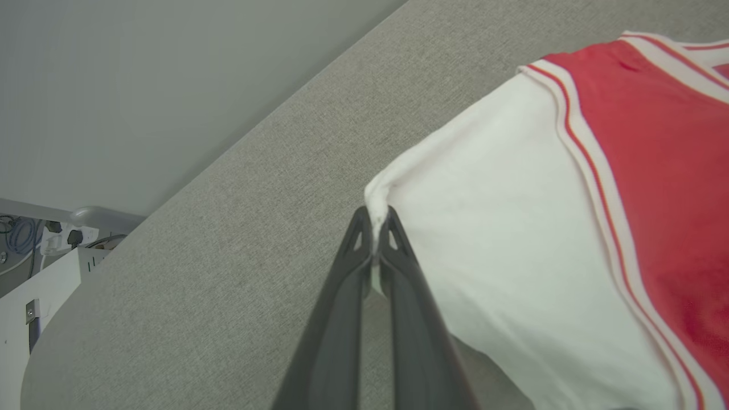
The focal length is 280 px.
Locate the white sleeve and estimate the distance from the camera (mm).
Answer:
(502, 238), 137 mm

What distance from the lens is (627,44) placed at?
155 millimetres

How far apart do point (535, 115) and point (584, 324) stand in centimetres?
10.7

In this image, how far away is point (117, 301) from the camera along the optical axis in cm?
22.0

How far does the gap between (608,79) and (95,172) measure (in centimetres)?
58.3

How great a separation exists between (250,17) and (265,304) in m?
0.366

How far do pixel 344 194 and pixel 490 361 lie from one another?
12.7 centimetres

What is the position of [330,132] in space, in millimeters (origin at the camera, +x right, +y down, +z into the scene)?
(-25, -49, 214)

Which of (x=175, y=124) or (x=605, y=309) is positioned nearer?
(x=605, y=309)

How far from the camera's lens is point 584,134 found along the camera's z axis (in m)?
0.142

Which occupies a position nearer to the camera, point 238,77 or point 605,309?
point 605,309

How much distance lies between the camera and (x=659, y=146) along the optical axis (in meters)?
0.128

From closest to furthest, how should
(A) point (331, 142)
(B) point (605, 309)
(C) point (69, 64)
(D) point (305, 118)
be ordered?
(B) point (605, 309)
(A) point (331, 142)
(D) point (305, 118)
(C) point (69, 64)

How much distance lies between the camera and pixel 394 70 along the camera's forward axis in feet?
0.719

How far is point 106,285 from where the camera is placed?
235mm

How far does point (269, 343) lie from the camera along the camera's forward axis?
17.2 centimetres

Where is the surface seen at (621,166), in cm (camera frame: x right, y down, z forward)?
(12.6, -1.4, 13.1)

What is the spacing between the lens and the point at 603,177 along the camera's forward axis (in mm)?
132
